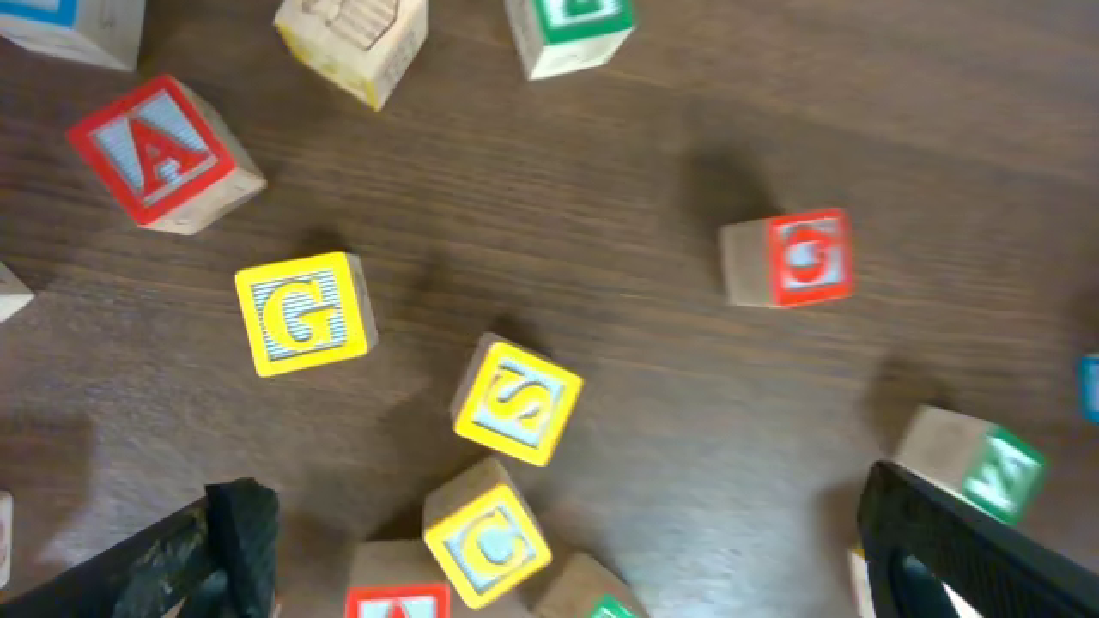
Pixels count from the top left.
<question>Which of the cube at pixel [303, 294] or the yellow corner block at pixel [521, 392] could be slid left, as the camera sees it, without getting any closer to the other?</question>
<answer>the cube</answer>
<question>Placing a thin print of this photo face up on a lightbox and looking down, which side would the cube at pixel [303, 294] appear on: left or right?</question>
<answer>left</answer>
